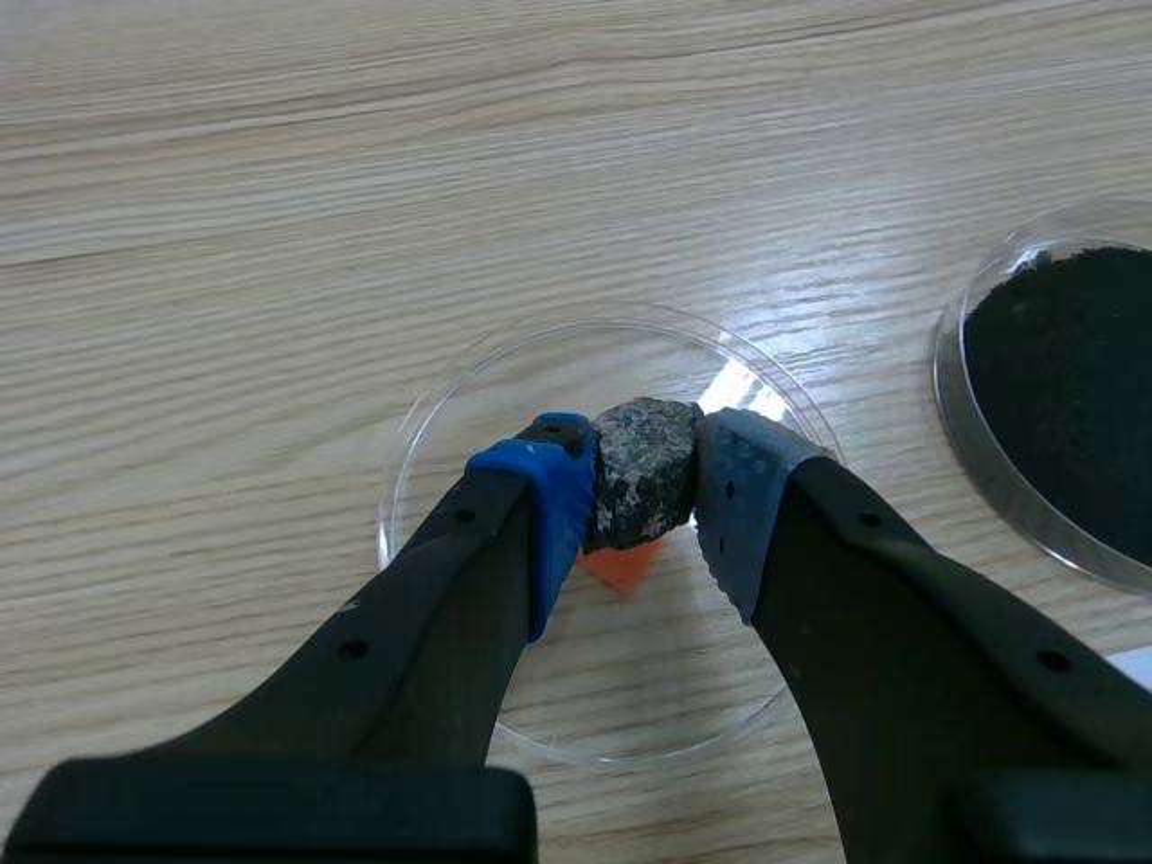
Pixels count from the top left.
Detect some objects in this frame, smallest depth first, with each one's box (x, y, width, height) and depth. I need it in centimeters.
1. clear petri dish: [378, 302, 463, 468]; 13.0 cm
2. clear petri dish: [934, 200, 218, 392]; 14.3 cm
3. black powder: [963, 247, 189, 318]; 15.3 cm

